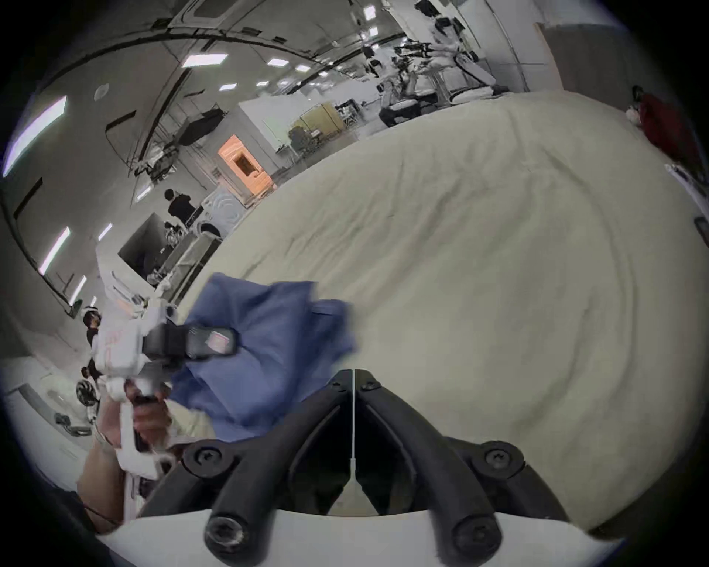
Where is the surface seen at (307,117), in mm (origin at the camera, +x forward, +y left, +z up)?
(5722, 1640, 5836)

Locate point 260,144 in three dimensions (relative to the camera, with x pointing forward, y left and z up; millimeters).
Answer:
(5419, 3076, 4575)

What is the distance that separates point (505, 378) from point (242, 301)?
9.75 inches

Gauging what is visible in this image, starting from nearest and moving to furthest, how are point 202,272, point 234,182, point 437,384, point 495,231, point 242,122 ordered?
point 437,384 → point 495,231 → point 202,272 → point 242,122 → point 234,182

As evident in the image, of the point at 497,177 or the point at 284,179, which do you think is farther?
the point at 284,179

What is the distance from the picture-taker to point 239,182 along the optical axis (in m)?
6.439

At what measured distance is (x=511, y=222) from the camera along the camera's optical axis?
0.166m

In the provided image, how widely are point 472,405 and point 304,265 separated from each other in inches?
10.99

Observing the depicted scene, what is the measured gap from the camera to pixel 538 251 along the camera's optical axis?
13.4cm

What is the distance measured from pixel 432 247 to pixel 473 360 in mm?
120

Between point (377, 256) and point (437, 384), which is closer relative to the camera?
point (437, 384)

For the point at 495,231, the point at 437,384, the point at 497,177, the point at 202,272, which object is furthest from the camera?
the point at 202,272

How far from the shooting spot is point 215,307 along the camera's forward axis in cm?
20.8

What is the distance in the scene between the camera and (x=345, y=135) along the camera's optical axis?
5.007 metres

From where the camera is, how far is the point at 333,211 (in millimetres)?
392

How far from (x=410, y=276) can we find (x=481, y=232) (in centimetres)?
8.7

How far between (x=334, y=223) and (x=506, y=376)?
0.330m

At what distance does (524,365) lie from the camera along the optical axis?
0.323 ft

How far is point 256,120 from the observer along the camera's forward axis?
193.06 inches

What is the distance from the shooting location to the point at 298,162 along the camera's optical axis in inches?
231.33

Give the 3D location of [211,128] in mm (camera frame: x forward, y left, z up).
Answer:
(4621, 4798, 5207)

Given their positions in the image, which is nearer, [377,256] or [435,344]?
[435,344]

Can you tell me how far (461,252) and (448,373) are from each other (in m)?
0.112
